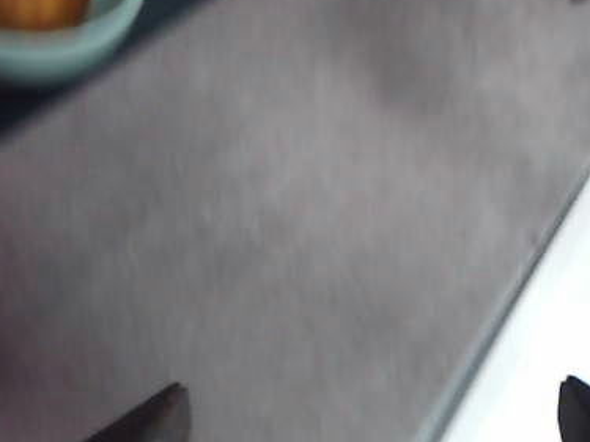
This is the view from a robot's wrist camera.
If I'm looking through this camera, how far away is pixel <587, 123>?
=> Approximately 507 millimetres.
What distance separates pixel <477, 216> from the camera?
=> Around 436 millimetres.
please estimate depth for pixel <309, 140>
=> Close to 425 millimetres.
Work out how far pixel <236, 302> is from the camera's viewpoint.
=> Estimated at 363 millimetres.
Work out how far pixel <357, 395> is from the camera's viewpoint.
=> 359 millimetres.
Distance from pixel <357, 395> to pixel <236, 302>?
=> approx 77 millimetres
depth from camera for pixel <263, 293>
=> Close to 370 millimetres.
